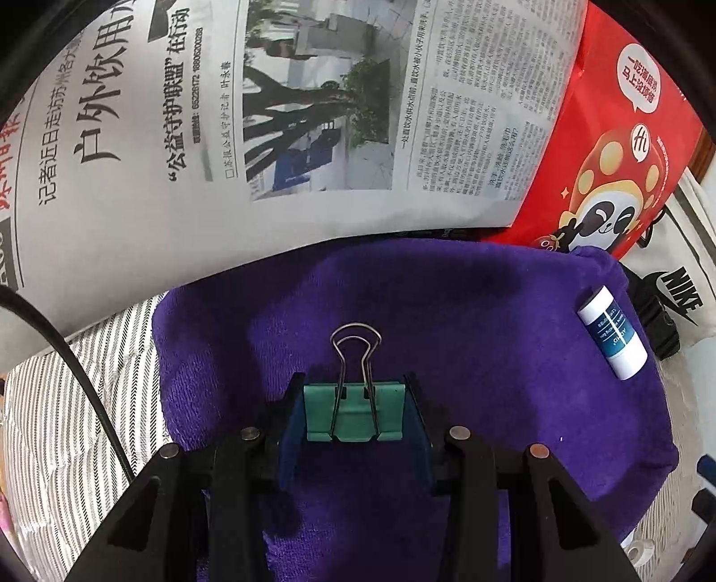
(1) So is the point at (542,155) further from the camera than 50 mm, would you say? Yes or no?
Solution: Yes
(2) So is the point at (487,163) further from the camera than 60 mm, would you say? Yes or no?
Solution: Yes
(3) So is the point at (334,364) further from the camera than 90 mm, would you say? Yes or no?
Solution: Yes
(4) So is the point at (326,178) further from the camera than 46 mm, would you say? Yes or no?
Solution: Yes
